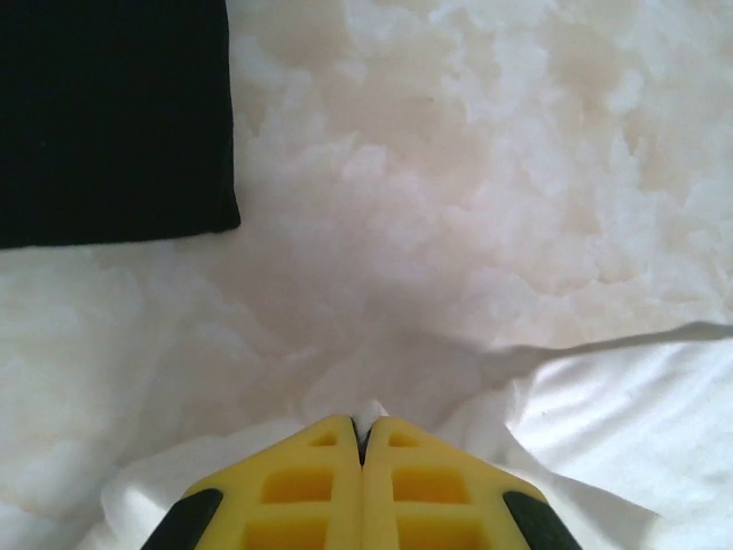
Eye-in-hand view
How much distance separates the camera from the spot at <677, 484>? 21.6 centimetres
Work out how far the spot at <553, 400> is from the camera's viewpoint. 20.5 centimetres
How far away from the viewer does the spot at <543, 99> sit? 20.7 centimetres
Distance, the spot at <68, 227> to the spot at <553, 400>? 20.6 centimetres
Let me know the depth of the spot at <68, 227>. 14.5 centimetres
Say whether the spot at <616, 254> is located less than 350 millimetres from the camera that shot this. yes
